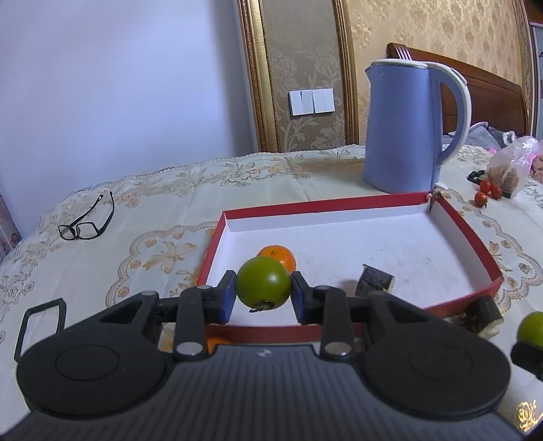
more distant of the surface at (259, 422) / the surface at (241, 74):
The surface at (241, 74)
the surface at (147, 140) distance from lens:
0.849 m
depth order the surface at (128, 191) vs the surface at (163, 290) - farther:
The surface at (128, 191)
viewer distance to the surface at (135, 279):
0.293 m
